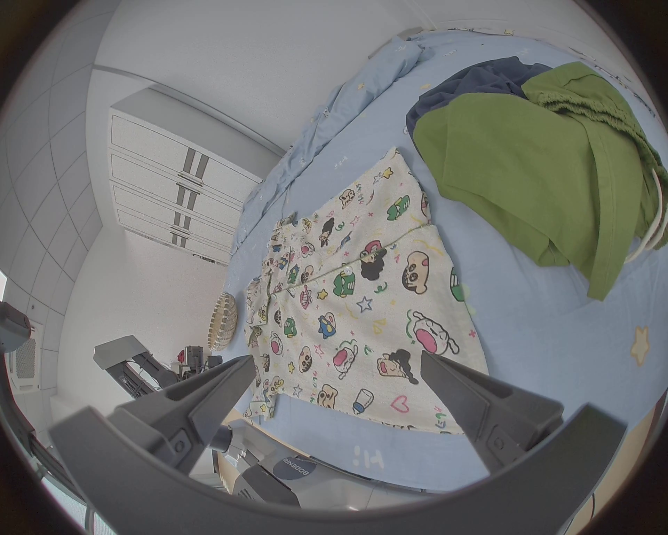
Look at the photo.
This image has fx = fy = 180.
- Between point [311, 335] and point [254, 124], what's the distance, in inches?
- 73.8 in
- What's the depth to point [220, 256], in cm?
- 221.5 cm
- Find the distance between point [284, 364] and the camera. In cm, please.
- 35.9 cm
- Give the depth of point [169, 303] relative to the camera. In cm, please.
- 246.5 cm
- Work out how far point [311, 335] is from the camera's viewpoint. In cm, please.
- 32.3 cm
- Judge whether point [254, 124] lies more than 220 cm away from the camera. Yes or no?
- No
